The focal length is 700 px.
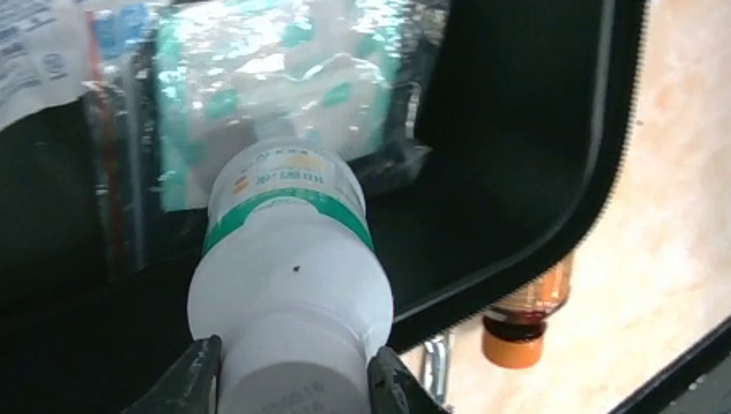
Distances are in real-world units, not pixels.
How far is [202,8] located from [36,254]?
87 millimetres

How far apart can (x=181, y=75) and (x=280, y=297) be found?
8.6cm

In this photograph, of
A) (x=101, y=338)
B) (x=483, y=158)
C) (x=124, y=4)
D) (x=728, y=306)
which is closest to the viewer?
(x=124, y=4)

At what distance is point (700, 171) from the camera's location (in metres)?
0.43

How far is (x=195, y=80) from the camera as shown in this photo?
198 millimetres

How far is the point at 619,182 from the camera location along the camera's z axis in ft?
1.27

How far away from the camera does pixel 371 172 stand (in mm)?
260

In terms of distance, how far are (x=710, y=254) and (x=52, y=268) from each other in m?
0.41

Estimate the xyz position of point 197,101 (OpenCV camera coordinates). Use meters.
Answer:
(-0.049, -0.030, 0.202)

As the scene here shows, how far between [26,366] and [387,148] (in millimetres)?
144

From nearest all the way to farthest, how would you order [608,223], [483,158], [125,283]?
[125,283], [483,158], [608,223]

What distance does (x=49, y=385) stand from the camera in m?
0.18

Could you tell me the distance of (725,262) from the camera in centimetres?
49.1

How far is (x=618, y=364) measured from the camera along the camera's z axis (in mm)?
459

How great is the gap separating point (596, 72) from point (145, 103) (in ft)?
0.43

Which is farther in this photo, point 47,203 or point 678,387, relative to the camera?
point 678,387

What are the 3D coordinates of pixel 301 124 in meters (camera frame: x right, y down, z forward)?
(-0.022, -0.026, 0.230)

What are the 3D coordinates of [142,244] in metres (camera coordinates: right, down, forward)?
(-0.072, 0.012, 0.220)

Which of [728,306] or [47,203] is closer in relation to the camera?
[47,203]

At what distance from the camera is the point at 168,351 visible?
0.19 m

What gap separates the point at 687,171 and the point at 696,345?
173mm

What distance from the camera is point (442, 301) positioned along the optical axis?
8.14 inches

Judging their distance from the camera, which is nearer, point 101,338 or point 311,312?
point 311,312
